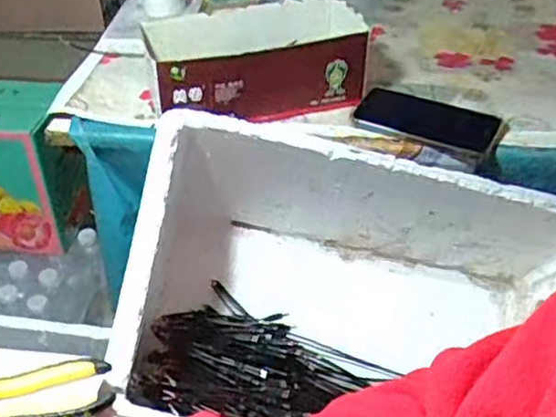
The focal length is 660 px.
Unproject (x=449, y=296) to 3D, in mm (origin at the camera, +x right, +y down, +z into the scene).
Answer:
(223, 116, 883)

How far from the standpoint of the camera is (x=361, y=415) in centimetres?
34.8

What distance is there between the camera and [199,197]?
84.5 centimetres

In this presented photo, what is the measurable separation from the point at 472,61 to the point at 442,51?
4.2 centimetres

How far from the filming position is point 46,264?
1.107 metres

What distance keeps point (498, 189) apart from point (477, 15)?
42.9 cm

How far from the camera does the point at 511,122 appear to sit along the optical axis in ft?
2.648

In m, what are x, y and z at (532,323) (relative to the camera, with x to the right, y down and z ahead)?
(0.108, 0.050, 0.291)

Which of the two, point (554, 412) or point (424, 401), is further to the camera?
point (424, 401)

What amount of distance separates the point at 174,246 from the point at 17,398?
34.9cm

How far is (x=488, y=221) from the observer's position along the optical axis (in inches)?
30.68

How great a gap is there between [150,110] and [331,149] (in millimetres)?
256

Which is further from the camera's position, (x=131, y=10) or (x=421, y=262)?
(x=131, y=10)

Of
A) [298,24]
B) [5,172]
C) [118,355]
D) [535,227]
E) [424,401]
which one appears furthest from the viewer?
[5,172]

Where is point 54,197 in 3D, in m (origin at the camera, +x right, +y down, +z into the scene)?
(-0.353, -0.018, 1.027)

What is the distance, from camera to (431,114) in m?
0.802

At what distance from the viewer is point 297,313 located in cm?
84.8

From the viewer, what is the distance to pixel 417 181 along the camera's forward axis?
0.734 metres

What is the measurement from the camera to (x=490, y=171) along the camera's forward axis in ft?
2.591

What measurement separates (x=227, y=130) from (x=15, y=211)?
0.517 meters

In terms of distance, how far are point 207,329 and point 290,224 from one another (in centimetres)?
18.5

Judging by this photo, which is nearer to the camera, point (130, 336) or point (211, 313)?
point (130, 336)

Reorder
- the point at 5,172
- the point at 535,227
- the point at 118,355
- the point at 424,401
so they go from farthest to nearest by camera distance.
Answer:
1. the point at 5,172
2. the point at 535,227
3. the point at 118,355
4. the point at 424,401
